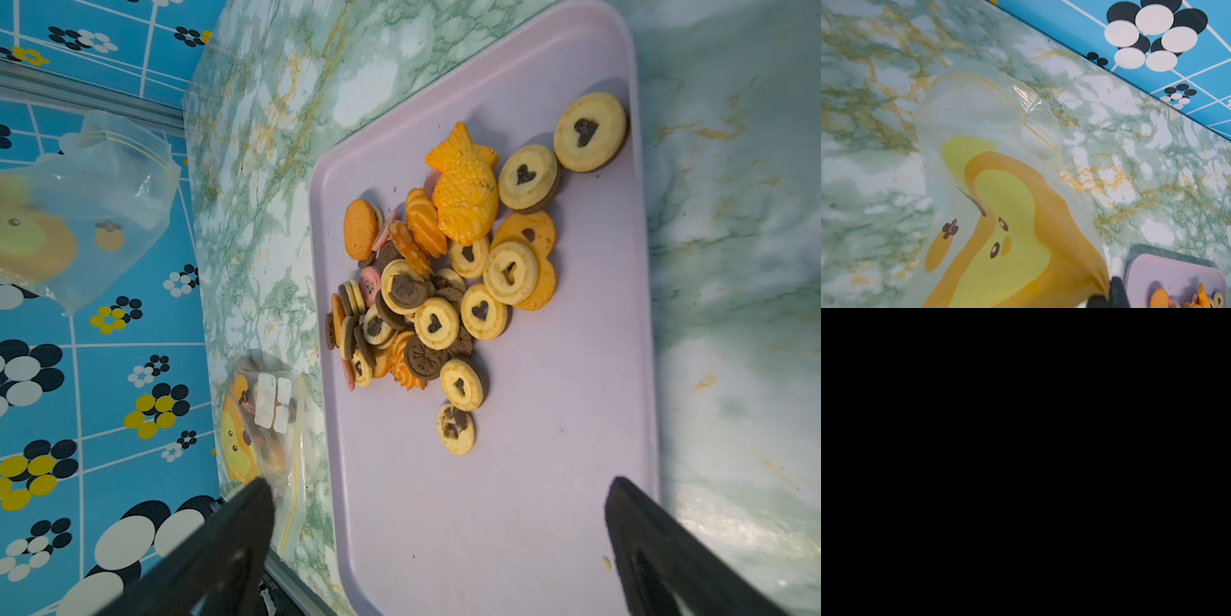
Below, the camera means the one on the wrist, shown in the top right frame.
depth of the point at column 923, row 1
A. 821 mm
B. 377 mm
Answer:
B
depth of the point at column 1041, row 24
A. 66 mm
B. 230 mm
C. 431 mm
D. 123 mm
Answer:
C
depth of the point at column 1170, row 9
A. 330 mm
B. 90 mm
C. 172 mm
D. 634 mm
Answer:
A
